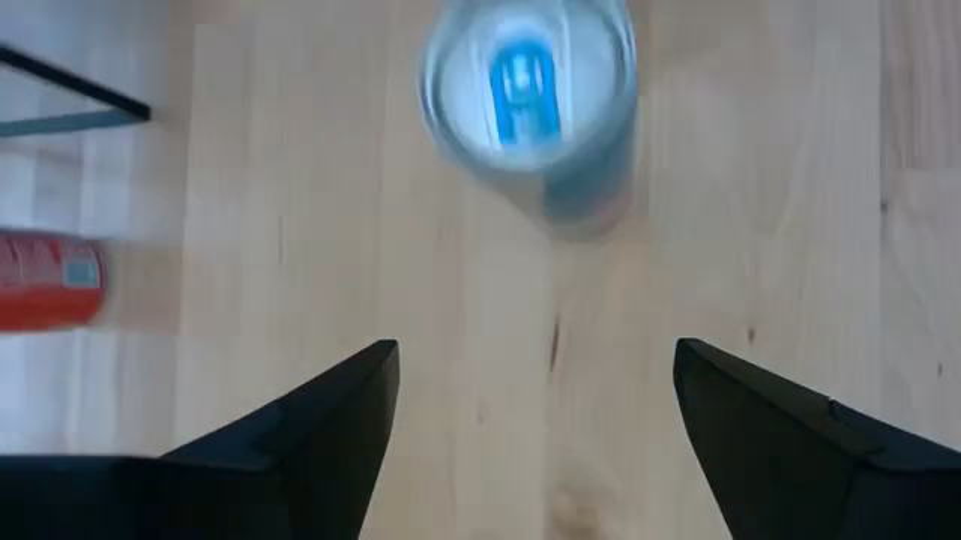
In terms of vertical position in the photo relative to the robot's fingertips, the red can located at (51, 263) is further up.
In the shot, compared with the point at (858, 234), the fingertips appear lower.
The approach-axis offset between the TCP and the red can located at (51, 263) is 173 mm.
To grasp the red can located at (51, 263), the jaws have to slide left.
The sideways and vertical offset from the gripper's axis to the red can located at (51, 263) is 268 mm left and 35 mm down.
